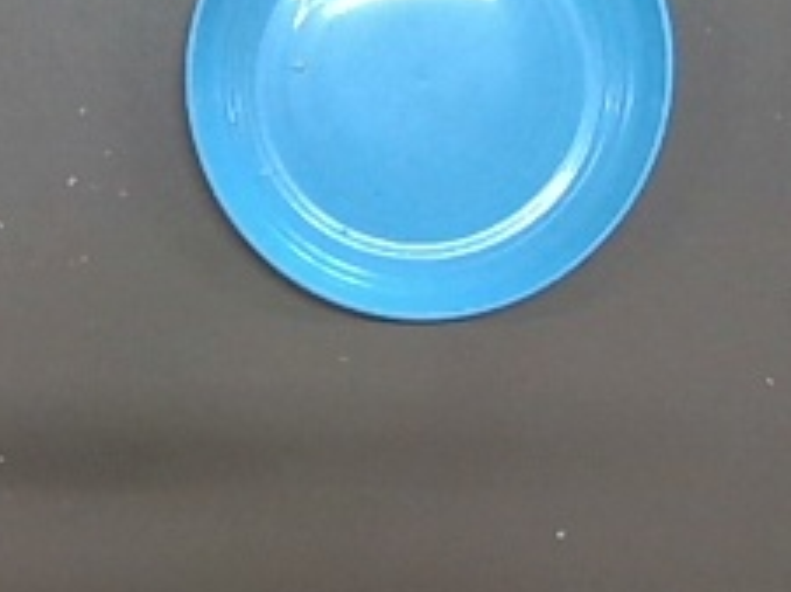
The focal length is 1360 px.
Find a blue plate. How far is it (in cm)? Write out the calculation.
Location: (432, 71)
Opposite edges: (187, 71), (673, 71)
Size in pixels = 673 − 187 = 486 px
Physical size ≈ 19.7 cm
Depth = focal length × physical size ÷ size in pixels = 1360 × 19.7 ÷ 486 = 55.1 cm
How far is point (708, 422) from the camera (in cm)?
60.6
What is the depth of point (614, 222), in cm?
56.0
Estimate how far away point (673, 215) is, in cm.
58.6
